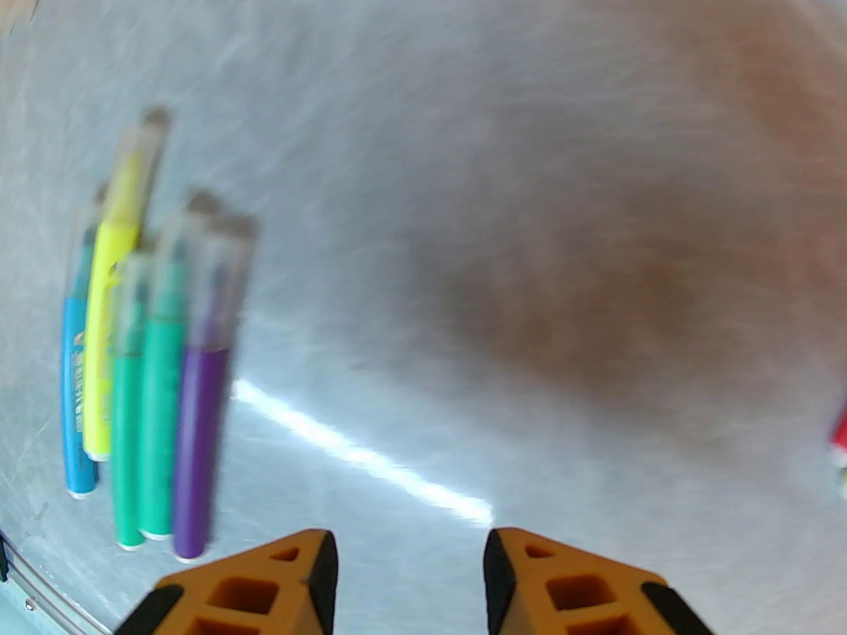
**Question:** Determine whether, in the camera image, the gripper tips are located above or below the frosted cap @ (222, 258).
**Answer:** below

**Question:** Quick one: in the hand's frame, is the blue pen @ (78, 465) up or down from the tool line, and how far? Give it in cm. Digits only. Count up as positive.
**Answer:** -5.4

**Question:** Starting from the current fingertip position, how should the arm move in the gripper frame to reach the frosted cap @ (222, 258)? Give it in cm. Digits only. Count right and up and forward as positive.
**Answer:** -5.9, +2.9, +7.9

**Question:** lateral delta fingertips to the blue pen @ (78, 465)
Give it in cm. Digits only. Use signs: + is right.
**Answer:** -14.3

